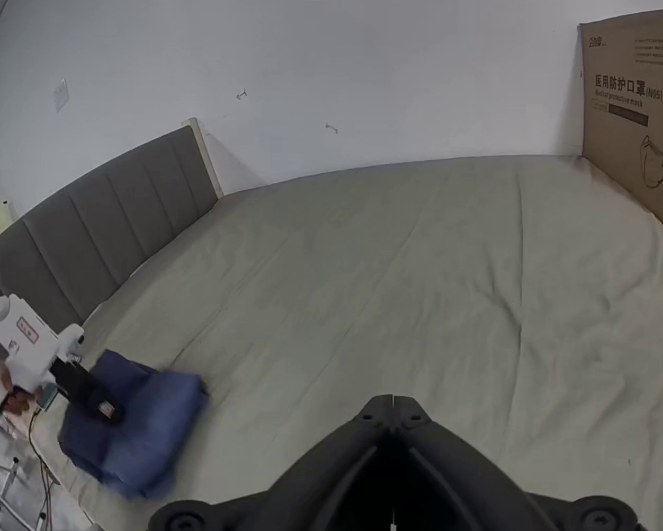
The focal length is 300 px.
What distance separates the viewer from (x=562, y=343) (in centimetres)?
27.3

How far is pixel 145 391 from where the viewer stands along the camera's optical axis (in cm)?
38.6

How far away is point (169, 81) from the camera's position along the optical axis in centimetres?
108.0

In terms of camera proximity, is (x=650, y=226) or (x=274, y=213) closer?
(x=650, y=226)

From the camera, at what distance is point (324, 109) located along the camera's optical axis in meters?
1.002

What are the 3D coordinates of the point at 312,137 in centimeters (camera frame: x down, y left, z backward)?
(-47.8, 8.5, -107.7)

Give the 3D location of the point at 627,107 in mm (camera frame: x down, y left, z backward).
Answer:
(-431, -737, -440)

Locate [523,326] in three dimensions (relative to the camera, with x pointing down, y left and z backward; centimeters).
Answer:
(7.6, -23.3, -31.3)

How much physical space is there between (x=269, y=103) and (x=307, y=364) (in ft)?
3.346

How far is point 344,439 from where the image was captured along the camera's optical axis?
7.2 cm

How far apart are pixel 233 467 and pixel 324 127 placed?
1054mm

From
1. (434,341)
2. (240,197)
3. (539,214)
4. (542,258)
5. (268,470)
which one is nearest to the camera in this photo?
(268,470)

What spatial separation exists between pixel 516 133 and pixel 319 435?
105.0cm

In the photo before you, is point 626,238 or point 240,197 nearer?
point 626,238

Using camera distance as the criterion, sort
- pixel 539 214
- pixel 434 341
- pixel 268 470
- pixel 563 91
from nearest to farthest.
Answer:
pixel 268 470 < pixel 434 341 < pixel 539 214 < pixel 563 91

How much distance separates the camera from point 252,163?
1212mm

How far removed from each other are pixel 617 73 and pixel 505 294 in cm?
76.8

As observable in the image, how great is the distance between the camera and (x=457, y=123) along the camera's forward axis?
887mm

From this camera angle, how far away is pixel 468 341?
32.5cm

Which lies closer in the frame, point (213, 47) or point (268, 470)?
point (268, 470)

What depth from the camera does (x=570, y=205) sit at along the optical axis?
1.679ft

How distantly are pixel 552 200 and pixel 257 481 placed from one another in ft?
2.452
